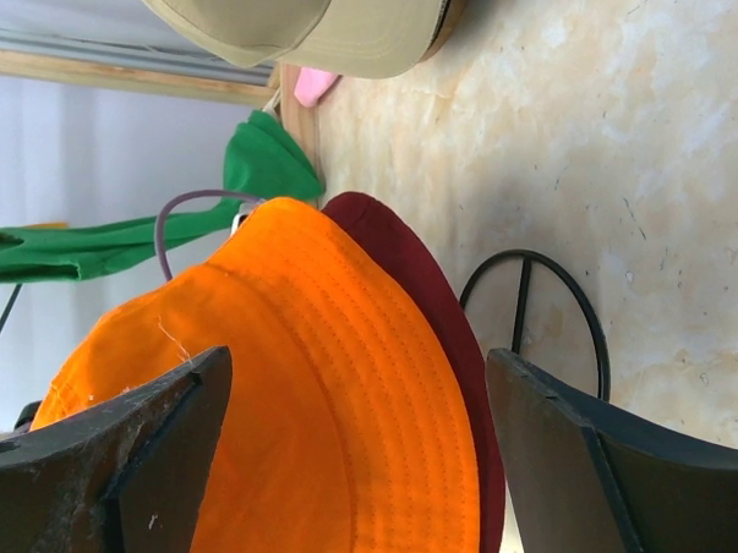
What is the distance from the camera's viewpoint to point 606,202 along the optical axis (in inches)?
9.62

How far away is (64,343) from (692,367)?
2.925ft

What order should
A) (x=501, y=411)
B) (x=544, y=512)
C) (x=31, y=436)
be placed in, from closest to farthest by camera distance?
(x=31, y=436) < (x=544, y=512) < (x=501, y=411)

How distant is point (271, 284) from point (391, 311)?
0.166 feet

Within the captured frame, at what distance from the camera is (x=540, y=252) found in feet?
0.947

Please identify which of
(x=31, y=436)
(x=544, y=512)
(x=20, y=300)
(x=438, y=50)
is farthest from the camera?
(x=20, y=300)

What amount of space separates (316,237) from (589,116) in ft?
0.541

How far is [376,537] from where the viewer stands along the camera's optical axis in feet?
0.556

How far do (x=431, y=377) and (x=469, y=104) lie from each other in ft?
0.810

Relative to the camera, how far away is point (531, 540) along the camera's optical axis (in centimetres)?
10.8

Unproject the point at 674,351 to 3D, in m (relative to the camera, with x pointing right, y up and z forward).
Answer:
(0.137, -0.034, 0.211)

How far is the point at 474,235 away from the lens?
0.351 meters

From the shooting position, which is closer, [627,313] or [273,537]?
[273,537]

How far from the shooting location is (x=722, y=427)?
0.629 feet

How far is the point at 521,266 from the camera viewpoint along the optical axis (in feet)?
0.996

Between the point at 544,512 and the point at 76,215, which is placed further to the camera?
the point at 76,215

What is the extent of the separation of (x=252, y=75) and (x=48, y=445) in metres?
0.813

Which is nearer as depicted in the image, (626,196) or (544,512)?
(544,512)

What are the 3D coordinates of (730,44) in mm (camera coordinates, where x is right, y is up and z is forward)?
(143, 92, 190)

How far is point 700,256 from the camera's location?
200 mm

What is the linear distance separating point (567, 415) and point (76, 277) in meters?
0.583

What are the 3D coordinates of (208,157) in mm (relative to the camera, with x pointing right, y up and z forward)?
(-299, 223, 899)

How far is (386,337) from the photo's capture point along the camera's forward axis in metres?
0.181
